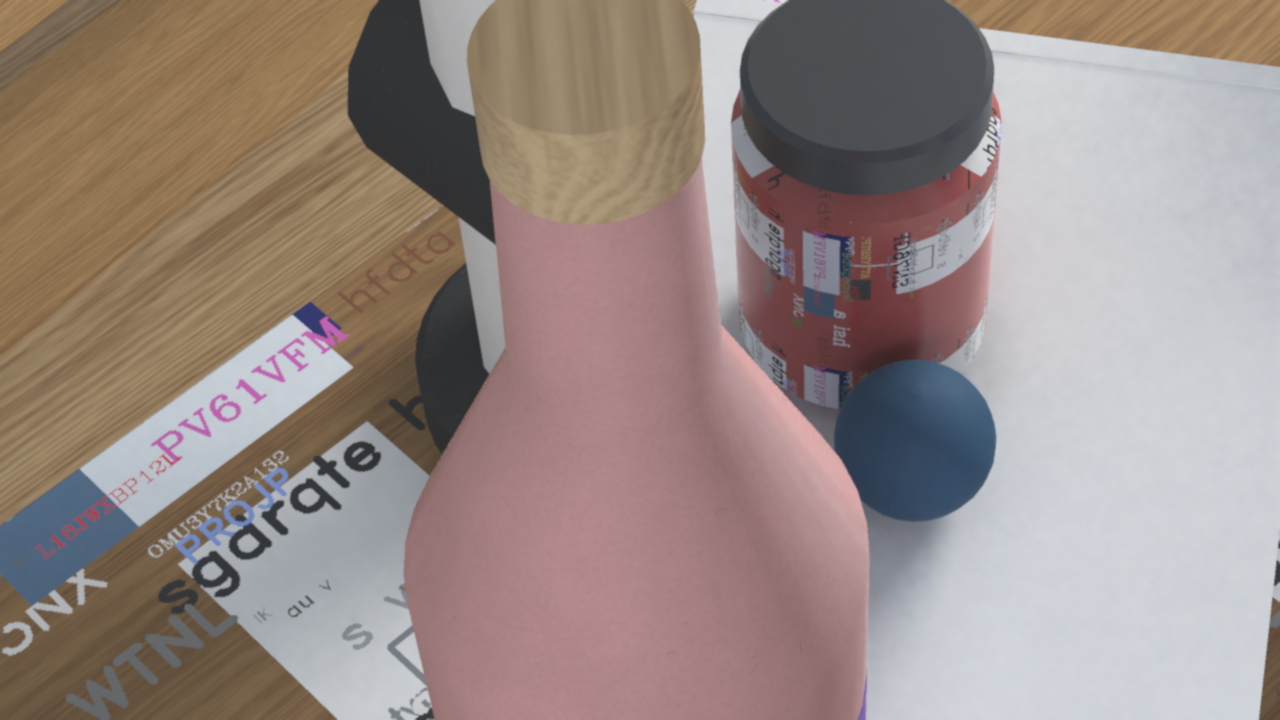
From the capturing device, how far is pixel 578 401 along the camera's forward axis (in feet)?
1.191

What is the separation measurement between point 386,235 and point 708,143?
4.578ft

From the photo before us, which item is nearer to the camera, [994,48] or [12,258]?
[994,48]

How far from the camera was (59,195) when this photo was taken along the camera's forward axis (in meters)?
2.143

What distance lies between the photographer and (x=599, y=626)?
38.5 cm

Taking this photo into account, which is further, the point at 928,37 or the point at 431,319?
the point at 431,319

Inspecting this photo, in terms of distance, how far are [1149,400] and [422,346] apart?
41.8cm

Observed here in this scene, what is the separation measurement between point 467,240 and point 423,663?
0.531 m

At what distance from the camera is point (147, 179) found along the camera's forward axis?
84.57 inches

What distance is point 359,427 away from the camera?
103.9 cm

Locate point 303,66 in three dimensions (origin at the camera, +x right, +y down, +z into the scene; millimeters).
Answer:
(-290, -253, 2219)

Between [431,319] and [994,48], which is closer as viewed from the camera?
[994,48]

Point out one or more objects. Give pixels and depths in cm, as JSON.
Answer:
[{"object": "jar", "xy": [863, 190], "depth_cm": 59.5}]

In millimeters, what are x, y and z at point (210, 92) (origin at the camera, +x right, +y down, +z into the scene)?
(-368, -229, 2206)

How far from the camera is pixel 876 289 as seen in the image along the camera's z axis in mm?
619

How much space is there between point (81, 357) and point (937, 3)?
4.981 feet

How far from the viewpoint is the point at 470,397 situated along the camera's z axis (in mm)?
1001

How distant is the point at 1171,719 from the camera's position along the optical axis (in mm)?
605
